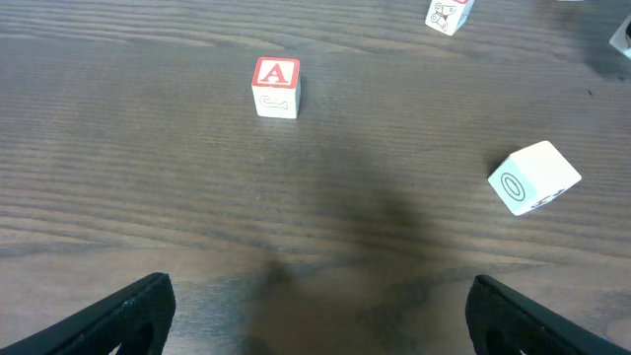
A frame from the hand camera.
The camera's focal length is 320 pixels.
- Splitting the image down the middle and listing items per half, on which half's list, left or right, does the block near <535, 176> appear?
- right
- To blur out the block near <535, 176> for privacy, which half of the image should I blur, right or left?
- right
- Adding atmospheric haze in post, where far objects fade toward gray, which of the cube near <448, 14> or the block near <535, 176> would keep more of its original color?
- the block
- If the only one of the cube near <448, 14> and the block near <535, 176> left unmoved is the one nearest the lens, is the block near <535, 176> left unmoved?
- yes
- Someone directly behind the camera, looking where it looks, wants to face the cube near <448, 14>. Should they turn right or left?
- right
